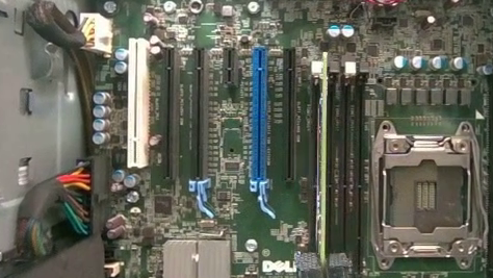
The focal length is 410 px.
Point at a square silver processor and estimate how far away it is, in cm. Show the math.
Location: (429, 211)
Opposite edges: (428, 135), (428, 256)
Apparent size = 256 − 135 = 121 px
Physical size ≈ 8.3 cm
Distance = focal length × physical size / apparent size = 410 × 8.3 / 121 = 28.1 cm
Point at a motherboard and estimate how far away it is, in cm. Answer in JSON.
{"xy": [274, 126], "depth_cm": 28.7}
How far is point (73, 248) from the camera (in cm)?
22.7
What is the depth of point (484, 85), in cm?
28.9
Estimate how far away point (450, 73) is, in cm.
28.8
